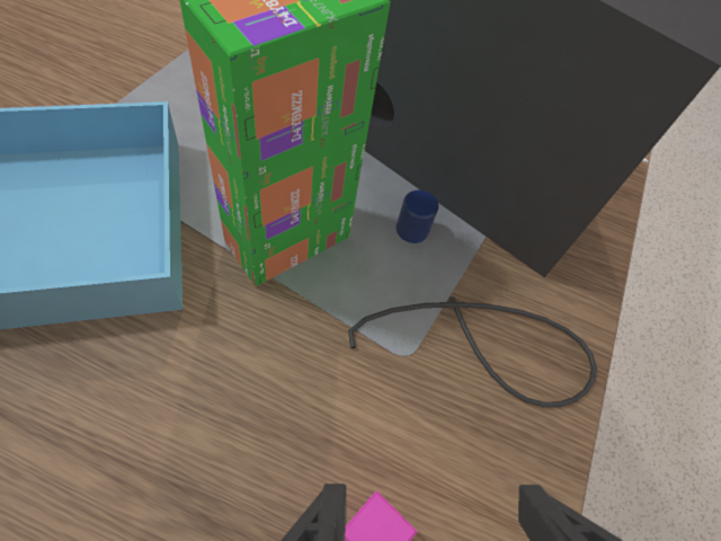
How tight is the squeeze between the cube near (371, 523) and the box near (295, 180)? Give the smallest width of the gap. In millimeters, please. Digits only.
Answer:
139
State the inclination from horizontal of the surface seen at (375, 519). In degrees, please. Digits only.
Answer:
0
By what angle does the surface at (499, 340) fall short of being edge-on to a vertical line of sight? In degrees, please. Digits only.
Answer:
90
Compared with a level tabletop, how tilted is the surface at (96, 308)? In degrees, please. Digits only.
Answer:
90
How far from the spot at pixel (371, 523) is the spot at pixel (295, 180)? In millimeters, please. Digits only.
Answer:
169
